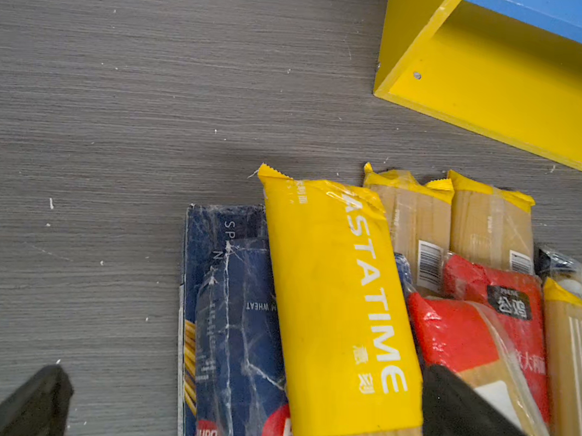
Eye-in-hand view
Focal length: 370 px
the bigger yellow-ended bag printed PASTATIME located at 342,320 lateral side vs the fingertips: Right
remaining TCP advance to the dark blue Barilla cardboard boxes located at 229,320: 9.7 cm
the bigger yellow-ended bag printed PASTATIME located at 342,320 forward offset from the fingertips along the gripper's axis: 9.3 cm
lateral move to align with the dark blue Barilla cardboard boxes located at 229,320: Left: 0.4 cm
